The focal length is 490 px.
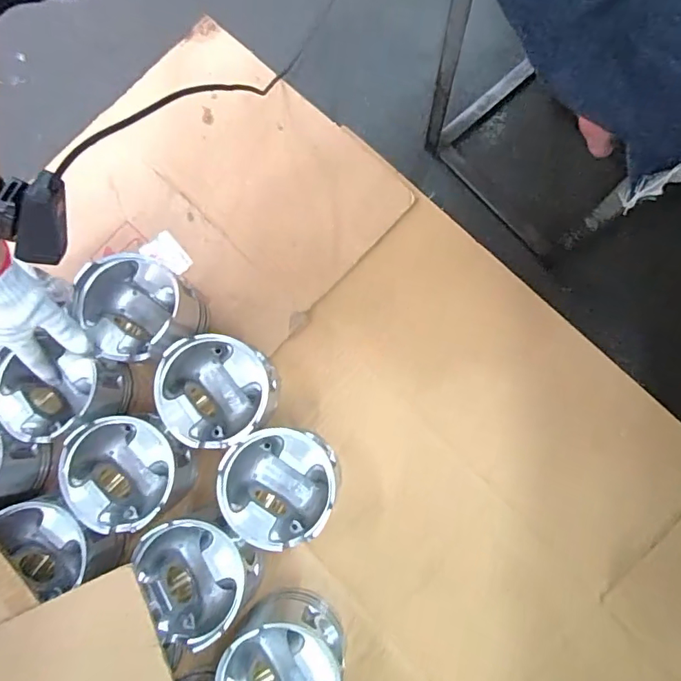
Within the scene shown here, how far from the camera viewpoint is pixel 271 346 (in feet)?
1.855

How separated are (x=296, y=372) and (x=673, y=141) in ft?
1.322

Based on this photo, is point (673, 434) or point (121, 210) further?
point (121, 210)

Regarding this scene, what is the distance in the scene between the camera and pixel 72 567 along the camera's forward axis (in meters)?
0.503

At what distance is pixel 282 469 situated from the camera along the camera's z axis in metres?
0.519

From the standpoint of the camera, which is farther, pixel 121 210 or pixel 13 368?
pixel 121 210

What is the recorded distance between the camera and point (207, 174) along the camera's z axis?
2.016ft

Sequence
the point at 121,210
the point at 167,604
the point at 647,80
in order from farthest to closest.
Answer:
the point at 121,210, the point at 167,604, the point at 647,80

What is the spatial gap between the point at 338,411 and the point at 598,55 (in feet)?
1.303

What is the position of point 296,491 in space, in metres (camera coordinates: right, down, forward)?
(-0.047, 0.160, 0.515)

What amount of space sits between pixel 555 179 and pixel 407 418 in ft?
1.405

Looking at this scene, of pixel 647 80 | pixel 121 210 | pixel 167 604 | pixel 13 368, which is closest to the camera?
pixel 647 80

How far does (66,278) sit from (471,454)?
0.521m

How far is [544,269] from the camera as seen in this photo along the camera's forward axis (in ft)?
2.305

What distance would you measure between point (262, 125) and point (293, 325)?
10.31 inches

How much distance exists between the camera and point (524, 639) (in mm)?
509

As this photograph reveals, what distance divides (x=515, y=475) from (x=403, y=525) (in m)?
0.136

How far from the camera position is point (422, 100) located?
741mm

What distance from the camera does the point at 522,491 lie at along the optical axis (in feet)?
1.751

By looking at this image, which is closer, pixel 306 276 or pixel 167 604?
pixel 167 604

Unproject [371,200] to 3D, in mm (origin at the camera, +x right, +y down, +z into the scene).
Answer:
(38, -168, 584)

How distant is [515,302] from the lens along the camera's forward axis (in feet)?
1.833

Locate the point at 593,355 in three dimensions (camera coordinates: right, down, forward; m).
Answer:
(0.279, 0.016, 0.535)
